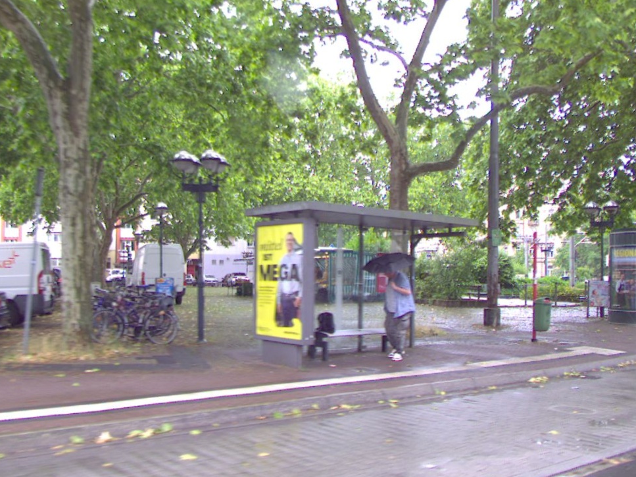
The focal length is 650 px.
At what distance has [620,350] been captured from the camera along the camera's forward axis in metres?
13.9

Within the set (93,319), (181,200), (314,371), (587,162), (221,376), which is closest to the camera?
(221,376)

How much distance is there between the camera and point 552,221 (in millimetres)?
33257

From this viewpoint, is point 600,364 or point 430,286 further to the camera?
point 430,286

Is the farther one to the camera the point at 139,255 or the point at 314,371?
the point at 139,255

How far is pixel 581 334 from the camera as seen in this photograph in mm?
16718

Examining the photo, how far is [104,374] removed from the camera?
8.54 meters

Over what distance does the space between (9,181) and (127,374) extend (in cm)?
3382

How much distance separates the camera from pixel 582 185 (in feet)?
105

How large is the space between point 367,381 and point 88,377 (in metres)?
3.77

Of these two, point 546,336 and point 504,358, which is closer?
point 504,358

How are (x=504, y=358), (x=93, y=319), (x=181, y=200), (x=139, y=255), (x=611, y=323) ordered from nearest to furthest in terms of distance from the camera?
(x=504, y=358), (x=93, y=319), (x=611, y=323), (x=139, y=255), (x=181, y=200)

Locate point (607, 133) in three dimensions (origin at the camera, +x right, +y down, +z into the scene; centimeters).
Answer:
(1350, -469, 3234)

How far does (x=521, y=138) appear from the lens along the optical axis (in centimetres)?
2702

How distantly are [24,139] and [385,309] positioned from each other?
32.8 ft

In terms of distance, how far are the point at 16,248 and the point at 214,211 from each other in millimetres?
28108

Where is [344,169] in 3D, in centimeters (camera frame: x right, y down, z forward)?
(274, -699, 7024)

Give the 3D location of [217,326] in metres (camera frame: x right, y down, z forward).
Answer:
(-2.79, 2.33, 17.73)

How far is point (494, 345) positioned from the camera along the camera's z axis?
45.8 ft

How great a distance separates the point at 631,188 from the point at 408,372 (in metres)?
23.9

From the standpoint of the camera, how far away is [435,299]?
28.4 m

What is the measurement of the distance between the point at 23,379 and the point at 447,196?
61108 millimetres

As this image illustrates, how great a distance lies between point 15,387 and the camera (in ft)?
24.3
